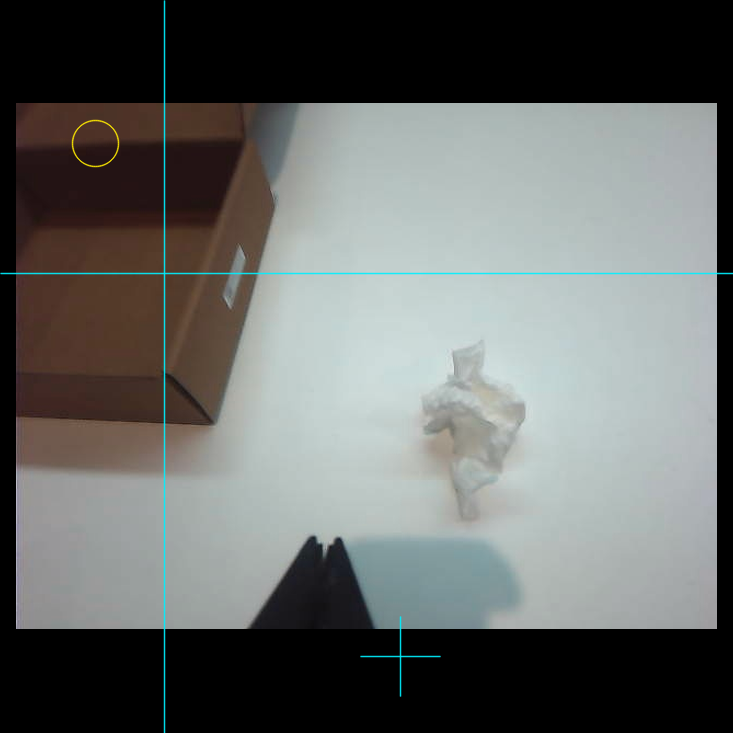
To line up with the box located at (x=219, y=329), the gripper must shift left.
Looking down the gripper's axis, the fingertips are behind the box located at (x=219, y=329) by 196 mm.
